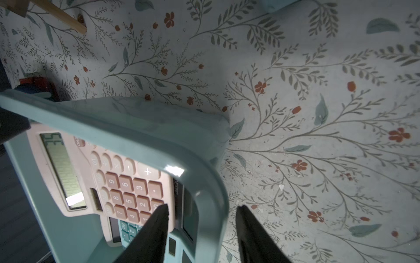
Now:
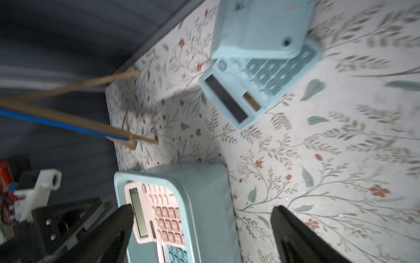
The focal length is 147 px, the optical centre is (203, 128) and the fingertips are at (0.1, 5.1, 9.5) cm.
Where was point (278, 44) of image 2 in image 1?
out of view
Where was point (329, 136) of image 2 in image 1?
[384, 56]
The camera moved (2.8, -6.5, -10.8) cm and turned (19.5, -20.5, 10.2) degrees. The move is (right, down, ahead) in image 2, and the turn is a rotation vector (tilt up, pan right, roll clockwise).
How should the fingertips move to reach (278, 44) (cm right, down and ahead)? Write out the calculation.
In image 1: out of view, so can't triangulate
Estimated depth ≈ 19.3 cm
Right of the camera ≈ 9.8 cm
Down from the camera ≈ -10.3 cm
From the fingertips = (right, down, depth) − fingertips = (9.8, -10.3, 19.3) − (0.1, 5.1, 9.5) = (9.7, -15.4, 9.8) cm
If I closed now, would that point be between the fingertips? no
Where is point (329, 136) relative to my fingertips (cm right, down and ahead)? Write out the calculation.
In image 1: (384, 56)
Lens distortion: small
Corrected for the turn = (384, 56) rotated by (-19.5, 20.5, -10.2) degrees = (521, 31)
Shift in x = 521 − 329 = 192 px
Pixels from centre = 521 − 203 = 318 px
Depth = (focal length × move right − pixels from centre × move ahead) ÷ shift = (147 × 2.8 − 318 × (-10.8)) ÷ 192 = (411.6 − (-3434.4)) ÷ 192 = 3846 ÷ 192 = 20.0 cm
Right of the camera = (x − centre x) × depth ÷ focal length = (329 − 203) × 20.0 ÷ 147 = 17.1 cm
Down from the camera = (y − centre y) × depth ÷ focal length = (136 − 128) × 20.0 ÷ 147 = 1.1 cm
From the fingertips = (right, down, depth) − fingertips = (17.1, 1.1, 20.0) − (0.1, 5.1, 9.5) = (17.0, -4.0, 10.5) cm
If I closed now, would that point be between the fingertips? no
